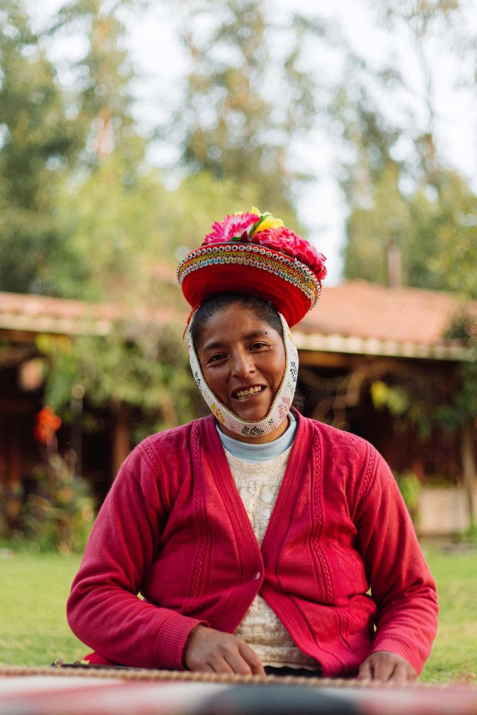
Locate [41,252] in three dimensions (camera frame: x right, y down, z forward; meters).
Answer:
(-3.20, -1.71, 14.92)

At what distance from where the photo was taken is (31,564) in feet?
28.5

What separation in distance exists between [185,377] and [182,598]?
8882 millimetres

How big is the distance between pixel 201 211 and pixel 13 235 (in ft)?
14.4

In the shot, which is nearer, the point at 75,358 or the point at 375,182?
the point at 75,358

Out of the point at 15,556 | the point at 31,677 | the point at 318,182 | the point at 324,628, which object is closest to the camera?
the point at 31,677

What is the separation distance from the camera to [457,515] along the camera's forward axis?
13.4 metres

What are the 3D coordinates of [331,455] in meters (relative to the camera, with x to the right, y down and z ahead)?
(0.23, 0.24, 2.27)

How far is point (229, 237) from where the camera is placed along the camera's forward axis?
94.9 inches

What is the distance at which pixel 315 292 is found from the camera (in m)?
2.49

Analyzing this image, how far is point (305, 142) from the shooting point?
25.5m

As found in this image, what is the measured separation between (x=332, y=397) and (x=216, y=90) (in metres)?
13.3

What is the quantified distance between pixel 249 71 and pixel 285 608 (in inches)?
914

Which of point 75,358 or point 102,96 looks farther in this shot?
point 102,96

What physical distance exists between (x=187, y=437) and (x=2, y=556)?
7826 millimetres

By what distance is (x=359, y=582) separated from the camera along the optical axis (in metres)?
2.19

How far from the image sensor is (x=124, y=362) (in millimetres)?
10716

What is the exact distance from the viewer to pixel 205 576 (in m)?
2.13

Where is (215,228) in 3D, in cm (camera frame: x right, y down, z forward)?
(-6, -35, 246)

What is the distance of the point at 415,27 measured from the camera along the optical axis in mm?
18133

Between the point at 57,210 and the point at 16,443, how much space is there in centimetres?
348

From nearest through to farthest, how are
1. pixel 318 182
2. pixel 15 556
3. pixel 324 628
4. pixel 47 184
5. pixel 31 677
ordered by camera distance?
pixel 31 677 → pixel 324 628 → pixel 15 556 → pixel 47 184 → pixel 318 182

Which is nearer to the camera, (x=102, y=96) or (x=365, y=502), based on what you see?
(x=365, y=502)
